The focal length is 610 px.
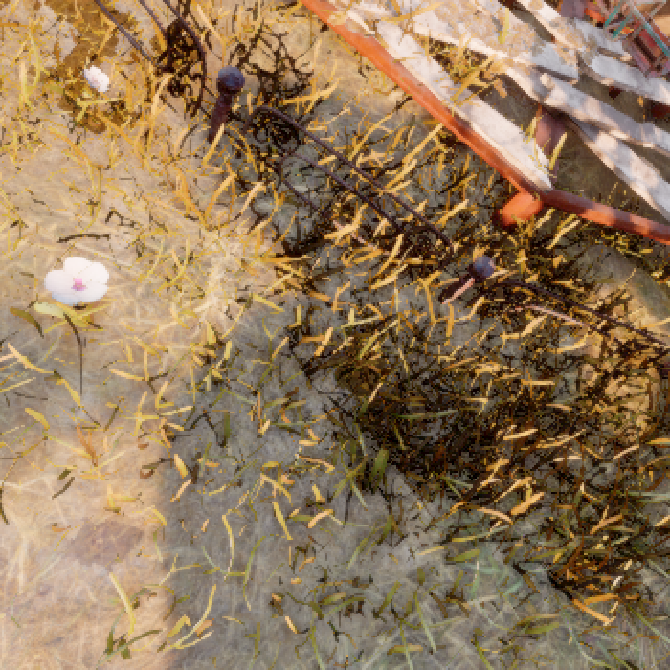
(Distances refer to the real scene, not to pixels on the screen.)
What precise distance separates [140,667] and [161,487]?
80 cm

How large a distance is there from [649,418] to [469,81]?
2946 mm

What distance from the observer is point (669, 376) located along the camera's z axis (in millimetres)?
4448

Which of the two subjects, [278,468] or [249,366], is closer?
[278,468]

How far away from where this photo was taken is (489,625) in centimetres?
343

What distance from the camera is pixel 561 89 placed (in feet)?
15.0

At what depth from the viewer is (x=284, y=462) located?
11.8 ft

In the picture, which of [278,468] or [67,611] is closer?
[67,611]

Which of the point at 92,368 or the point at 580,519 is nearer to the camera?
the point at 92,368

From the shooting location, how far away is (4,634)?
9.78 feet

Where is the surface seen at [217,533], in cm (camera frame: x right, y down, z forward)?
(-57, 101, 335)

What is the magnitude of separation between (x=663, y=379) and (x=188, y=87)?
4249mm

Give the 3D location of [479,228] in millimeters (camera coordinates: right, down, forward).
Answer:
(1227, -888, 4936)

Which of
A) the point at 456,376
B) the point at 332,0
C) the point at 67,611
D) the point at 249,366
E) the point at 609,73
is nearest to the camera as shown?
the point at 67,611

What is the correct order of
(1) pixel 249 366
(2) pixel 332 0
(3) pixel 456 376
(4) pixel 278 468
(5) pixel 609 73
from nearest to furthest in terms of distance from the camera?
(4) pixel 278 468
(1) pixel 249 366
(3) pixel 456 376
(2) pixel 332 0
(5) pixel 609 73

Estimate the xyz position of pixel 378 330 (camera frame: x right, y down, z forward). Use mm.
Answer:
(313, -37, 4054)

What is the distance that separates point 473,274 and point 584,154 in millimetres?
2688

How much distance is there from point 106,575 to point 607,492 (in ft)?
9.97

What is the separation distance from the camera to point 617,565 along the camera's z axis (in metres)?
3.72

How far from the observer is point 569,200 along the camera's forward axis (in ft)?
15.1

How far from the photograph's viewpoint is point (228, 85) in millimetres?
3808

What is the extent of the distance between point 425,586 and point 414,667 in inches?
15.4

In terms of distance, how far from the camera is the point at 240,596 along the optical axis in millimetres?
3262
